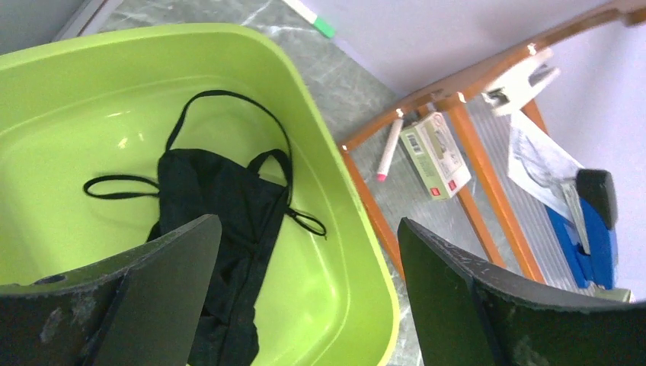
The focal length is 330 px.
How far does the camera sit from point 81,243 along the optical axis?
0.270 meters

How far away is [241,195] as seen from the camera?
311mm

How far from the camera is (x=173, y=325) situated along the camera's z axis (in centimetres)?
10.5

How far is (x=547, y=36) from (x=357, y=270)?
0.964ft

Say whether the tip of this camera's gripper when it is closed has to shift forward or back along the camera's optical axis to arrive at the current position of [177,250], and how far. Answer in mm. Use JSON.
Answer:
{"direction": "back", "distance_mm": 42}

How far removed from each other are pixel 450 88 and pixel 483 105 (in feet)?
0.118

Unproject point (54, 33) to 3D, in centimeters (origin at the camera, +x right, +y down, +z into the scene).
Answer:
(-22.9, -12.9, 27.8)

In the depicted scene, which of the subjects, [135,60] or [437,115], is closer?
[135,60]

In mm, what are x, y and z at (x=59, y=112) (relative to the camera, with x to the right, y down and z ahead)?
(-212, -58, 261)

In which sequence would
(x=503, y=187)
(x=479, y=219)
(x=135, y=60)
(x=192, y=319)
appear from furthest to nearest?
(x=479, y=219) > (x=503, y=187) > (x=135, y=60) > (x=192, y=319)

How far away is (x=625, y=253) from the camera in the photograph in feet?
2.232

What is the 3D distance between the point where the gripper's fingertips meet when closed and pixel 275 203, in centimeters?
19.4

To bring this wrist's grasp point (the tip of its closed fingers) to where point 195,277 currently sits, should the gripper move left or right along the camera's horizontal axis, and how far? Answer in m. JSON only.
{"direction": "left", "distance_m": 0.041}

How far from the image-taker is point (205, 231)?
13.2cm

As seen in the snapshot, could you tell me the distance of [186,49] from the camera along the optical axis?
0.275 metres

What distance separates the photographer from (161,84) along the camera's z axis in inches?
11.95

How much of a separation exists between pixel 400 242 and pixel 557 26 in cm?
32.3

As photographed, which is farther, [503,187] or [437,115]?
[437,115]

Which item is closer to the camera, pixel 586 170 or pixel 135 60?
pixel 135 60

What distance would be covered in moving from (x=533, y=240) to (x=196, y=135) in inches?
14.48

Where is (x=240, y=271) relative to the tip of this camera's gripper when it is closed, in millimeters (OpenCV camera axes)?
(-68, 60, 147)

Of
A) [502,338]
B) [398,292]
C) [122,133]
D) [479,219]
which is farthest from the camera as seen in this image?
[479,219]

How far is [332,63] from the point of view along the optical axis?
43.0 centimetres

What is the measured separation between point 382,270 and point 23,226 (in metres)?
0.306

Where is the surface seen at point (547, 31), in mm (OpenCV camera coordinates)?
(222, -151, 321)

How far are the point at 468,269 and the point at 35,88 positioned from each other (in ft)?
0.953

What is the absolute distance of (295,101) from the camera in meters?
0.313
